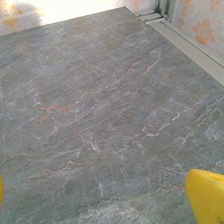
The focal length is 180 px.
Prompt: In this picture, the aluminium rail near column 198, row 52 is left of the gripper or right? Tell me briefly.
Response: right

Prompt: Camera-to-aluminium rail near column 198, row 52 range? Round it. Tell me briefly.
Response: 29cm or so.

